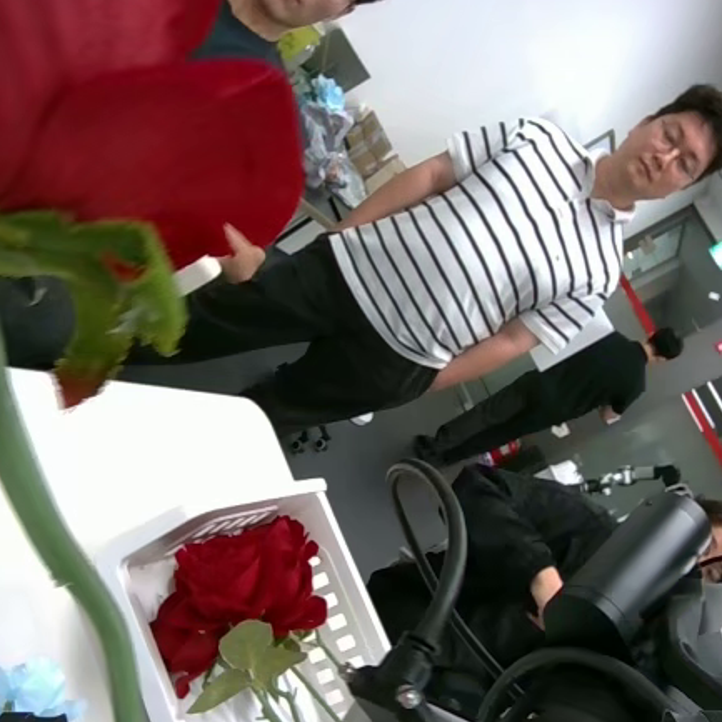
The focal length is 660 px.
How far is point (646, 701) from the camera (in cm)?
21.6
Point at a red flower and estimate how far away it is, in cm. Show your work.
Location: (272, 574)
Edge pixels: (155, 636), (315, 553)
Apparent size = sqrt((315 - 155)**2 + (636 - 553)**2) = 180 px
Physical size ~ 16.1 cm
Depth = focal length * physical size / apparent size = 660 * 16.1 / 180 = 59.0 cm
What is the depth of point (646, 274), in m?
5.34
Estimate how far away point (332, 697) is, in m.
0.73
